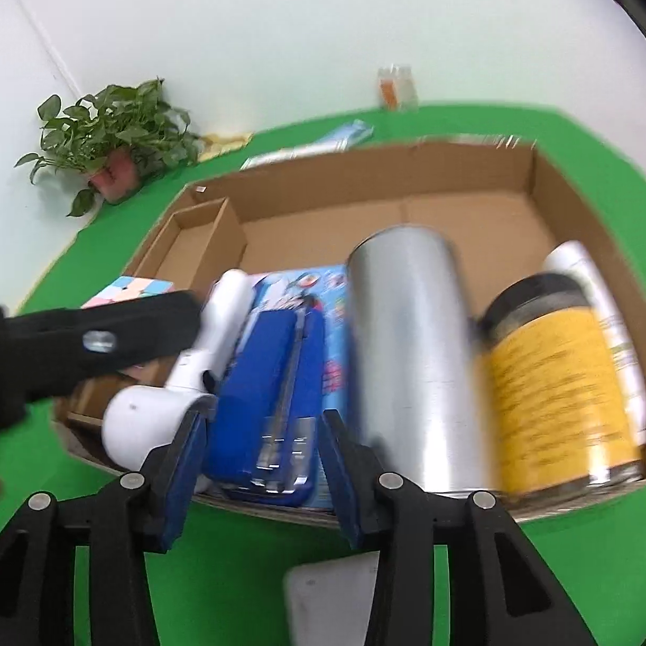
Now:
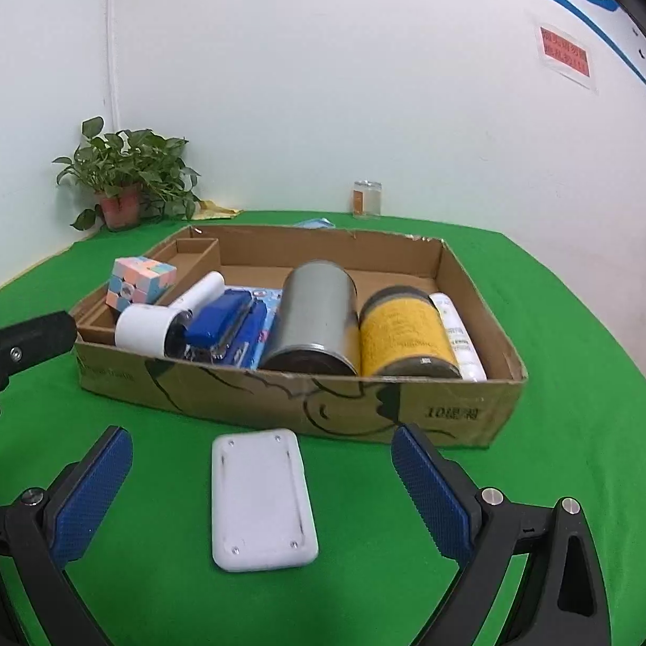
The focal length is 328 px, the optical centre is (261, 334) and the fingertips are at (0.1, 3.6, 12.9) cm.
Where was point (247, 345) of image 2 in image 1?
[311, 423]
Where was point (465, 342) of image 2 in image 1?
[625, 347]
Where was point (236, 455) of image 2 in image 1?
[320, 601]
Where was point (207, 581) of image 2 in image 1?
out of view
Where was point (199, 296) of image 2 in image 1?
[217, 337]
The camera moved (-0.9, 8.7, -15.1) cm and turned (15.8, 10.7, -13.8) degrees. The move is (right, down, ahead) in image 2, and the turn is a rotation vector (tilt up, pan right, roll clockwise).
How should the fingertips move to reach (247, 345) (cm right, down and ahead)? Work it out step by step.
Match in image 1: (311, 423)
Lens distortion: small
Corrected for the turn = (311, 423) rotated by (-15.8, -10.7, 13.8) degrees = (215, 533)
Disparity in y = 533 - 345 = 188 px
Pixels from centre = 533 - 334 = 199 px
Depth = (focal length * move down - pixels from centre * move ahead) / disparity = (328 * 8.7 - 199 * (-15.1)) / 188 = (2853.6 - (-3004.9)) / 188 = 5858.5 / 188 = 31.2 cm
Right of the camera = (x - centre x) * depth / focal length = (247 - 261) * 31.2 / 328 = -1.3 cm
Down from the camera = (y - centre y) * depth / focal length = (345 - 334) * 31.2 / 328 = 1.0 cm
Offset = (right, down, depth) - fingertips = (-1.3, 1.0, 31.2) - (0.1, 3.6, 12.9) = (-1.4, -2.6, 18.3) cm
Would the fingertips close on that exact spot? no
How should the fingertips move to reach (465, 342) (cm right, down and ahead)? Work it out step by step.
Match in image 1: (625, 347)
Lens distortion: too large to triangulate
Depth by eye: about 28.6 cm
Right of the camera: about 20.8 cm
Down from the camera: about 0.8 cm
Offset = (right, down, depth) - fingertips = (20.8, 0.8, 28.6) - (0.1, 3.6, 12.9) = (20.7, -2.8, 15.7) cm
Would the fingertips close on that exact spot? no
